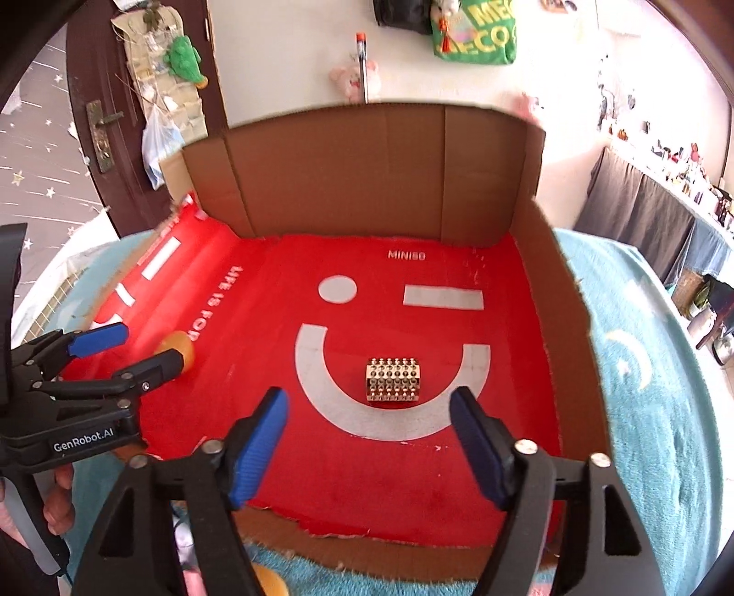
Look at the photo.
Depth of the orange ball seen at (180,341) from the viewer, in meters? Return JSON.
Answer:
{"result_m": 0.187}
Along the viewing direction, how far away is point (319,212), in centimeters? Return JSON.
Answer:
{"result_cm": 27.1}
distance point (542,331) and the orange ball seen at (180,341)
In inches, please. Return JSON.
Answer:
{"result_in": 10.4}
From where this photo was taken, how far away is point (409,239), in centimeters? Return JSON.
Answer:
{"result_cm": 27.1}
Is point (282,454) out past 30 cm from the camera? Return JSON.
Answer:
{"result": false}
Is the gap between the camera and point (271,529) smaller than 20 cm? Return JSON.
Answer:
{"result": true}
